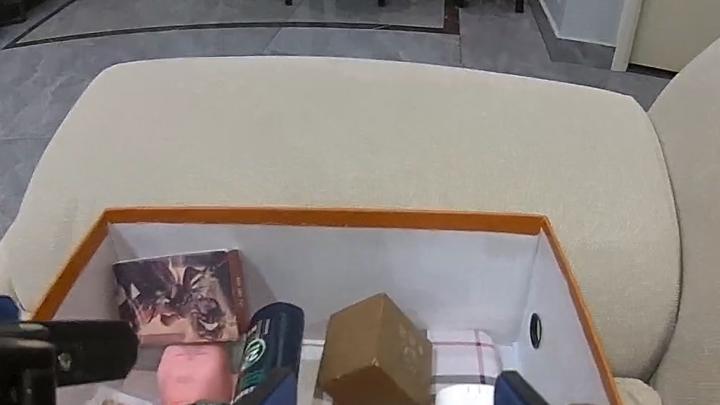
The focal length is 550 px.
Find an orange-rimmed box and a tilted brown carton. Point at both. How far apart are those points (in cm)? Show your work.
Orange-rimmed box: at (326, 218), depth ≈ 31.6 cm
Tilted brown carton: at (377, 360), depth ≈ 28.4 cm
Offset across the image ≈ 8.2 cm
Depth offset = 31.6 − 28.4 = 3.2 cm
Distance = √(offset across the image² + depth offset²) = √(8.2² + 3.2²) = 8.8 cm
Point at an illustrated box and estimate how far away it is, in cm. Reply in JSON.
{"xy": [184, 297], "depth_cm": 31.6}
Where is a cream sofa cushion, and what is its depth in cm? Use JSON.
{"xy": [362, 140], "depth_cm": 43.0}
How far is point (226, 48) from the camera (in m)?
1.660
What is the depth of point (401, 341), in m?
0.313
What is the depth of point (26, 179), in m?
1.131
